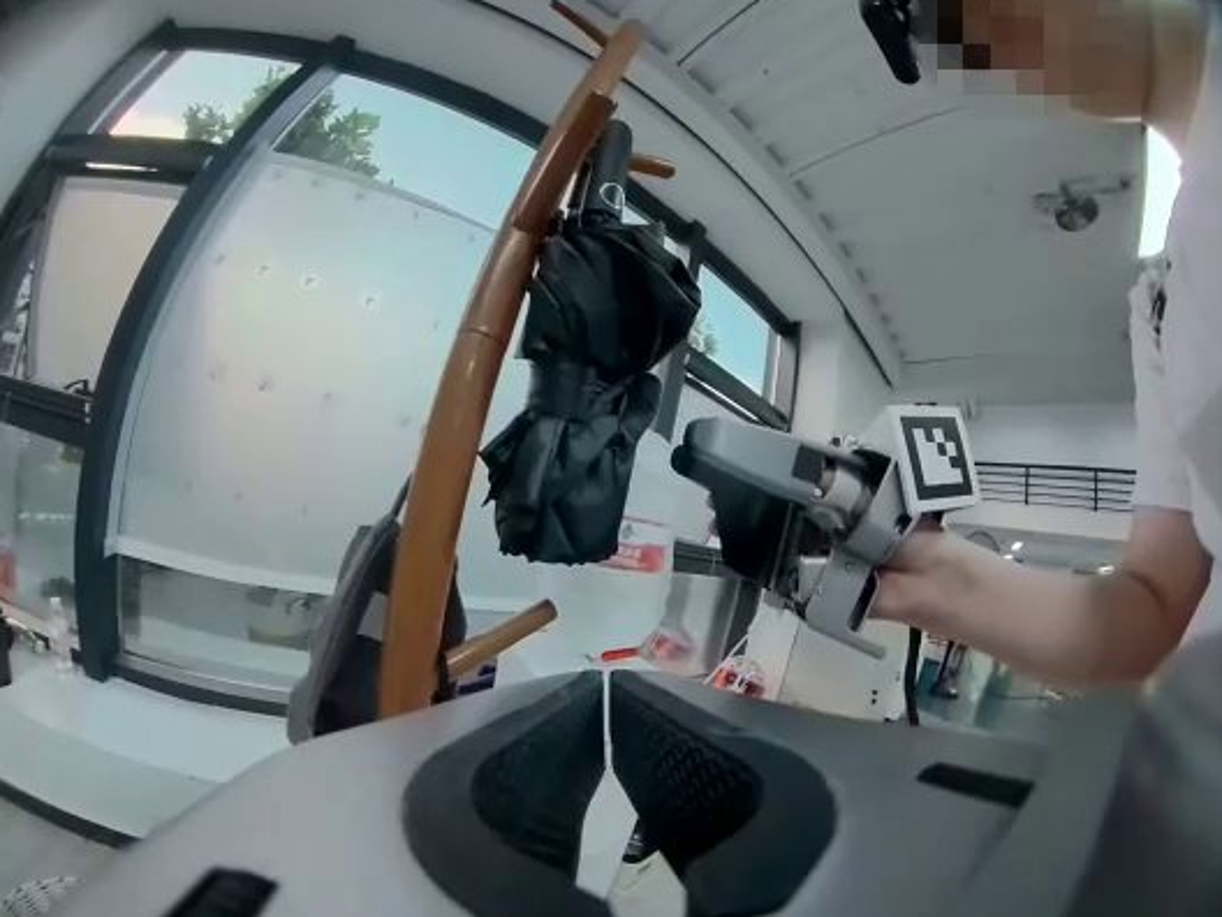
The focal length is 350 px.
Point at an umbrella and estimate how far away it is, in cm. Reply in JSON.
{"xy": [582, 399], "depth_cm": 18.3}
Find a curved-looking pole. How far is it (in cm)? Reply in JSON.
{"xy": [452, 492], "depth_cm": 17.3}
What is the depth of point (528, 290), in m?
0.179
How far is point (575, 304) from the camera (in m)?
0.171
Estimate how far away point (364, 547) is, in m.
0.173
